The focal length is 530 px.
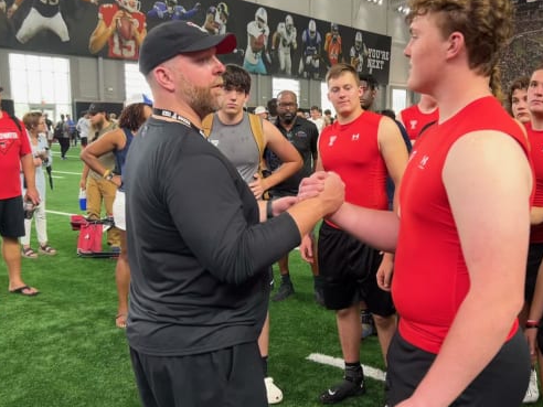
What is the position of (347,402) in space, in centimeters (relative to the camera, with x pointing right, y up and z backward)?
(48, -127, -333)

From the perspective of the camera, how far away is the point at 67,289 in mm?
5753

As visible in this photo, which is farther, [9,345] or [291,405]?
[9,345]

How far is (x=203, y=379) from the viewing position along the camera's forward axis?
5.58ft

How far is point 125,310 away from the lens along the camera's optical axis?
4.67 metres

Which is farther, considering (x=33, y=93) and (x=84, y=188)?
(x=33, y=93)

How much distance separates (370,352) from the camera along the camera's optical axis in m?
4.09

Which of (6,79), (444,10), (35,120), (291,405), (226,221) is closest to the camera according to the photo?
(444,10)

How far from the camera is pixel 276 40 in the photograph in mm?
24367

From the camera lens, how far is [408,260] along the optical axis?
1385 millimetres

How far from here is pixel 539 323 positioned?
2352 millimetres

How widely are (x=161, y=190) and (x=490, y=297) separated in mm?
963

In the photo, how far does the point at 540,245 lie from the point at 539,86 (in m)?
0.92

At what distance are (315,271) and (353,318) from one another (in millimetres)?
1613

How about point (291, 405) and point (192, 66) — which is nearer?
point (192, 66)

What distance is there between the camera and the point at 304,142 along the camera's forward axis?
21.2 feet

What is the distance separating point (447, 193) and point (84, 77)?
841 inches

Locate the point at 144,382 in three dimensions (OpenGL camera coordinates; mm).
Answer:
(-454, -640, -1910)

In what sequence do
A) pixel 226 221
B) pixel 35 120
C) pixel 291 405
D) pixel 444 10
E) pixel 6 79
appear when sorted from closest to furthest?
1. pixel 444 10
2. pixel 226 221
3. pixel 291 405
4. pixel 35 120
5. pixel 6 79

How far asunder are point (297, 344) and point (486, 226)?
3.36 metres

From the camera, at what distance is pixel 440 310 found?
1.33 meters

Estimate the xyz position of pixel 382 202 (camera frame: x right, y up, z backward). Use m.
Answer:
(0.70, 0.01, -3.30)

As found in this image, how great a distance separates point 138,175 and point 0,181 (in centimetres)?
414
